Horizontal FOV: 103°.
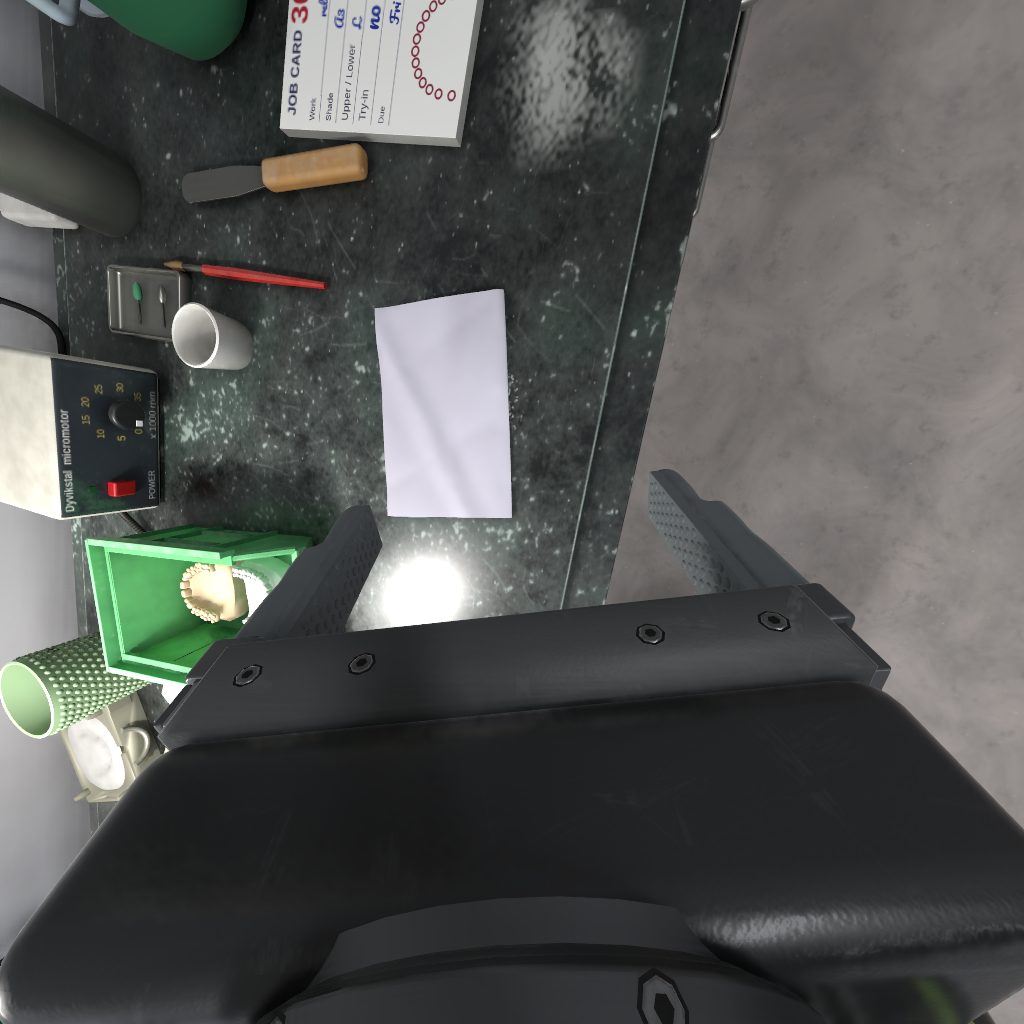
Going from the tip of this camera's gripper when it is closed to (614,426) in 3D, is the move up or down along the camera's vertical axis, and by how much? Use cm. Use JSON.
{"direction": "up", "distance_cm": 6.0}

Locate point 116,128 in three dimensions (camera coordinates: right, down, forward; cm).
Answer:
(-35.2, -34.2, 35.8)

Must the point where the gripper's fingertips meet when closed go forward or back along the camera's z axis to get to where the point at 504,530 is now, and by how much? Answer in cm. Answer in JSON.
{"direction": "forward", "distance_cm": 15.4}

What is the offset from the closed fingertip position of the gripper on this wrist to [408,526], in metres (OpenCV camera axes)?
(-0.087, 0.013, 0.177)

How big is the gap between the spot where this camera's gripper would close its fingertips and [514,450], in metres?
0.149

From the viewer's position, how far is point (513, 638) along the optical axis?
0.072 metres

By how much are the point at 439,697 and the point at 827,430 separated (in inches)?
43.50

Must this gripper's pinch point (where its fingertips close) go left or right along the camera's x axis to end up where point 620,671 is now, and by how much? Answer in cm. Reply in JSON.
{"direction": "right", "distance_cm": 1.8}

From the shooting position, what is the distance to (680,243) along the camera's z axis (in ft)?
0.852

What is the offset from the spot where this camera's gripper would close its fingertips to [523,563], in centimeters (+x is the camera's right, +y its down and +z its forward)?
(1.0, 4.2, 15.4)

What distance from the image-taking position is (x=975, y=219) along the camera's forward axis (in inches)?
30.31

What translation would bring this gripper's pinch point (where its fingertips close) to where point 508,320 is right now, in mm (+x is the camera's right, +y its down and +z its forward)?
(-2, -138, 128)

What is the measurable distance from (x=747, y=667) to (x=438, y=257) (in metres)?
0.331

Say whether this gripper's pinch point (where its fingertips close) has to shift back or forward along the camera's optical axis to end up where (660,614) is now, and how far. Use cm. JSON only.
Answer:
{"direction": "back", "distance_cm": 9.1}

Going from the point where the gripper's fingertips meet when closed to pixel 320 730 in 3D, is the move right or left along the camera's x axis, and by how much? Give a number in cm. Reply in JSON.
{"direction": "left", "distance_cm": 2.9}

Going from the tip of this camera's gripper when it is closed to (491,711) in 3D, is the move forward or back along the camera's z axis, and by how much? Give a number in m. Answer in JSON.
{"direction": "back", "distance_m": 0.102}

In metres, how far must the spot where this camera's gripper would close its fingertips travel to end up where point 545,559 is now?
0.156

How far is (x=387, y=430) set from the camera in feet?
1.075

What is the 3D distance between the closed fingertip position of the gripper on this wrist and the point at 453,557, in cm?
18.1

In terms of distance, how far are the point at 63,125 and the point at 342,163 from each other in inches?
9.24
